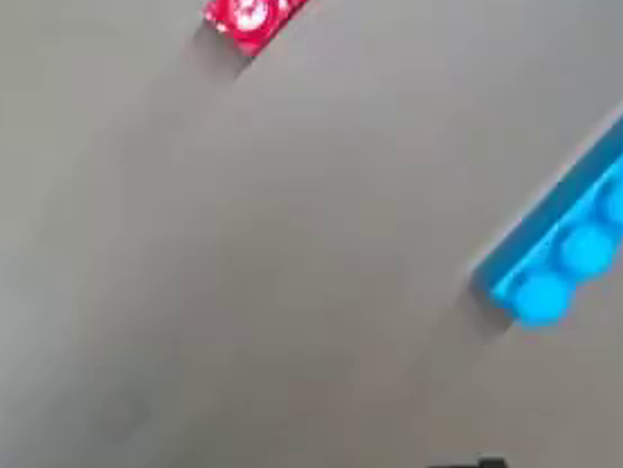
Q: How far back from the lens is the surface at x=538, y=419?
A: 49.4 cm.
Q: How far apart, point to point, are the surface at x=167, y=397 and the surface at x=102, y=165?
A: 13.1 cm.
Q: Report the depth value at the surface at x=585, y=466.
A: 50.2 cm.
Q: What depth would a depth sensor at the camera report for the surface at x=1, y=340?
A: 46.3 cm.
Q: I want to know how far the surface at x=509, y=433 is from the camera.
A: 49.4 cm.
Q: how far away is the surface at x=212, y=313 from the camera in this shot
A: 46.7 cm.
